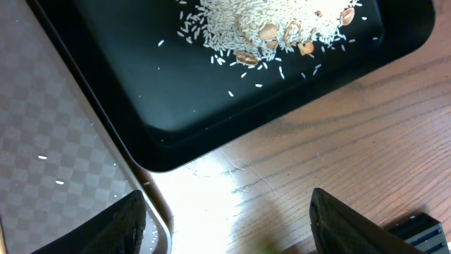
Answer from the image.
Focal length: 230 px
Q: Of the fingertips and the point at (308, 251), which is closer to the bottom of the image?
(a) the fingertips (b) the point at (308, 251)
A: (b) the point at (308, 251)
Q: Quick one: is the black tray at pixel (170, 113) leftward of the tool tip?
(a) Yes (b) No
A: (a) Yes
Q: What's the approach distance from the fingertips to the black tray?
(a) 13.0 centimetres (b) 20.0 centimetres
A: (a) 13.0 centimetres
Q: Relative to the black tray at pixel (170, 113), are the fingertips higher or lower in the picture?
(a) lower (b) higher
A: (a) lower
